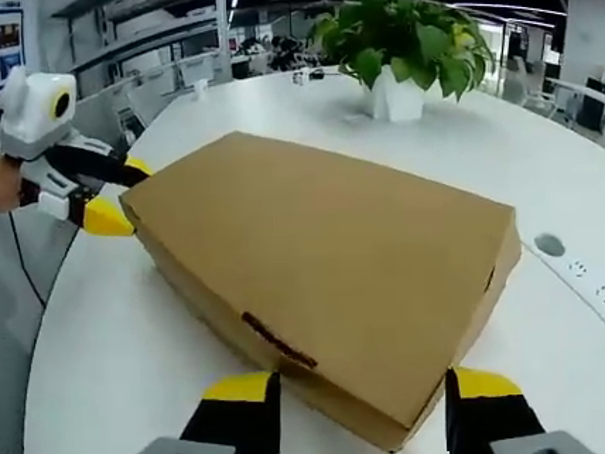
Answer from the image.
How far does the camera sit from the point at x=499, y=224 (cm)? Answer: Roughly 13.8 cm.
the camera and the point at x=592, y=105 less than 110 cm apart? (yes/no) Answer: no
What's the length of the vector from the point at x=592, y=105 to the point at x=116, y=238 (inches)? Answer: About 198.6 in, straight-line.
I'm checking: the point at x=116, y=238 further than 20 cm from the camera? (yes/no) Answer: yes
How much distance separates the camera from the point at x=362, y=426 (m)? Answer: 0.099 m, roughly.
